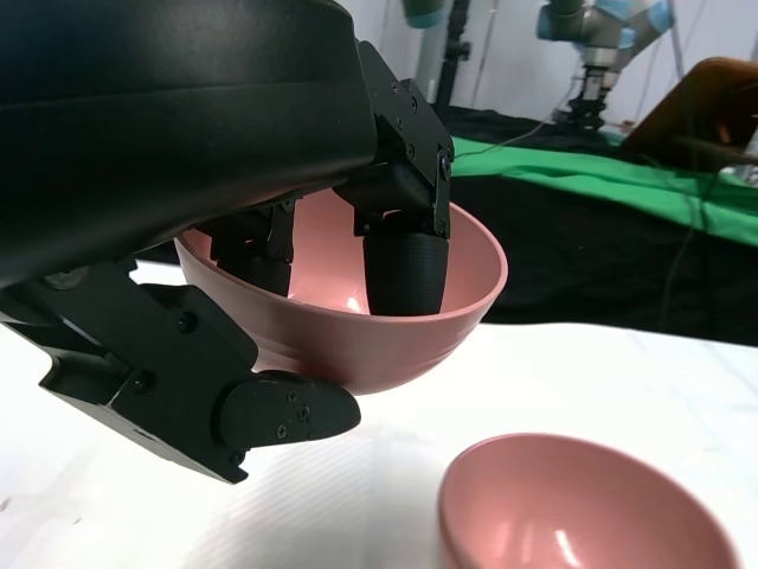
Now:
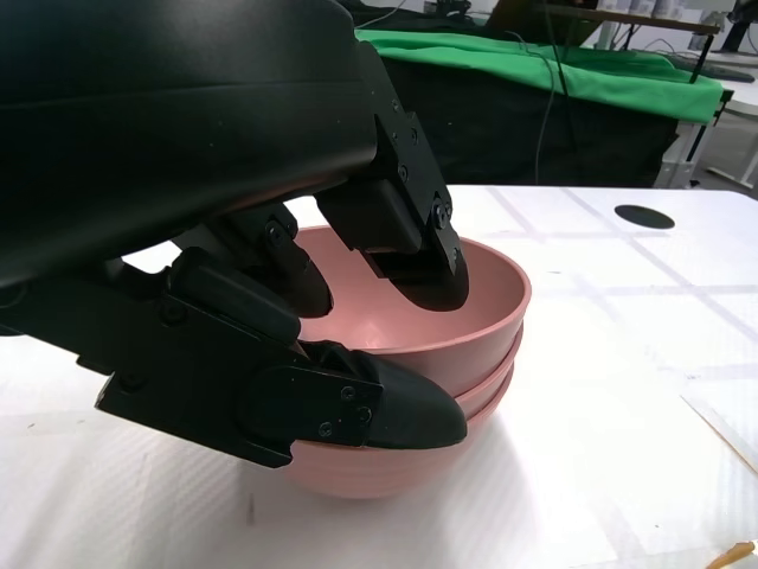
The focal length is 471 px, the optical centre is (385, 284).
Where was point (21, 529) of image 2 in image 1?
out of view
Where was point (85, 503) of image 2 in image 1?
out of view
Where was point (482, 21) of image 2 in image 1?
[615, 140]
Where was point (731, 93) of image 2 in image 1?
out of view
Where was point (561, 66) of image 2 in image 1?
[704, 205]
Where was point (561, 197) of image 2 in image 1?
[702, 352]
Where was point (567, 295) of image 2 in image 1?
[719, 481]
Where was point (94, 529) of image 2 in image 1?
out of view
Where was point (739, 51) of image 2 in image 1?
out of view
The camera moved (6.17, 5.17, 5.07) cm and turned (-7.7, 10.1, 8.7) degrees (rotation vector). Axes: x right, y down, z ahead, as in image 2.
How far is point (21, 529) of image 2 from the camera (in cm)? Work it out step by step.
Same point in image 1: out of view, so can't triangulate
Depth by eye ≈ 16.5 cm
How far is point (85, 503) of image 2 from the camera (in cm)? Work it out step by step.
Same point in image 1: out of view, so can't triangulate
Depth by eye ≈ 17.4 cm
